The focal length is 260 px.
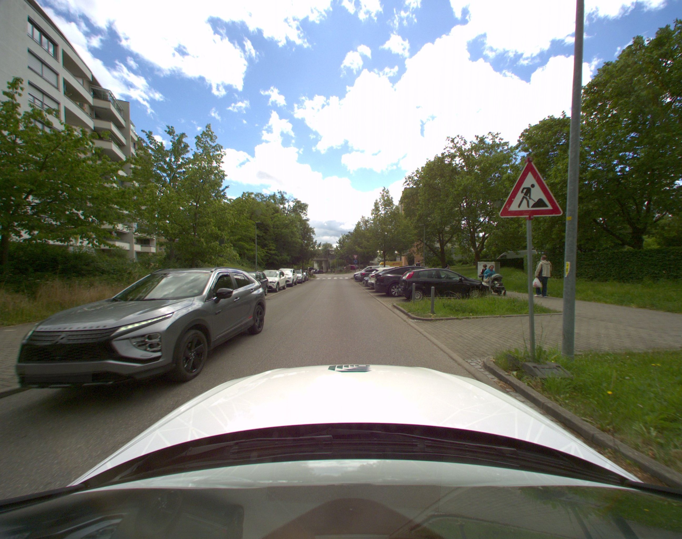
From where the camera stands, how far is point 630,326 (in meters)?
5.69

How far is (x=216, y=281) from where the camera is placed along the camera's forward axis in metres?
6.55

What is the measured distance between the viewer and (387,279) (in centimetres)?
1345

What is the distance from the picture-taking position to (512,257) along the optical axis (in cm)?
3450

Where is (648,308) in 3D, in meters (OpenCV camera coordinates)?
(9.10, 1.21, 7.68)

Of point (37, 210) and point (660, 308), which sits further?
point (37, 210)

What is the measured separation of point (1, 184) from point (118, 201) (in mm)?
2923

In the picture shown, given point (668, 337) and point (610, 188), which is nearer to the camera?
point (668, 337)

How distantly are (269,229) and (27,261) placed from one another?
29833mm

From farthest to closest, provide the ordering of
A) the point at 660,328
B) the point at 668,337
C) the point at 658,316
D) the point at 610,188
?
the point at 610,188 → the point at 658,316 → the point at 660,328 → the point at 668,337

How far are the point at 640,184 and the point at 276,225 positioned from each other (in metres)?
33.2

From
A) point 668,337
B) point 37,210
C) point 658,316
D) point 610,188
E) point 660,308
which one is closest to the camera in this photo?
point 668,337

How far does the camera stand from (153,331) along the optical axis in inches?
134

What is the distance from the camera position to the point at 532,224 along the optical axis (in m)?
17.0

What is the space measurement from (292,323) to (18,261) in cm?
1046

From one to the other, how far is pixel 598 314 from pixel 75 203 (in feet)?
53.8

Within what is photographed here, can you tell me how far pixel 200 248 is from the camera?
8.96 meters

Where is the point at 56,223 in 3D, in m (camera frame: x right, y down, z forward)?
(-10.57, -1.61, 9.33)

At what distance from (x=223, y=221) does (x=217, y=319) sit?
613 centimetres

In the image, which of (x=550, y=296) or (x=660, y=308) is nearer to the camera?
(x=660, y=308)

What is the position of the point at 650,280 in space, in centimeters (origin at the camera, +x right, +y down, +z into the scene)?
(1249, 52, 1045)

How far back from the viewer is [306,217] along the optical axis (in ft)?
160

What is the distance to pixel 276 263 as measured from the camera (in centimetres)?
3478
